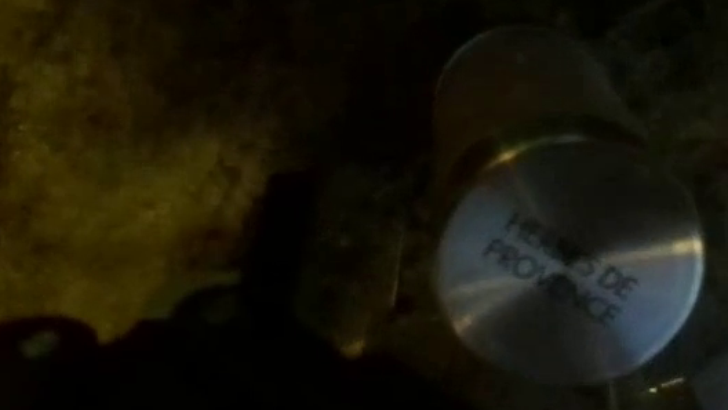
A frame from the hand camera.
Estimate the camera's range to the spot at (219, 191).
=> It's about 26.4 centimetres away.
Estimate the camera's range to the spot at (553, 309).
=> It's about 16.8 centimetres away.
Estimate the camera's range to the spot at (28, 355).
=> It's about 10.8 centimetres away.
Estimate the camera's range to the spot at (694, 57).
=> It's about 24.3 centimetres away.
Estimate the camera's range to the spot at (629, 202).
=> It's about 16.0 centimetres away.
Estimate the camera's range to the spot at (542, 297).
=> It's about 16.7 centimetres away.
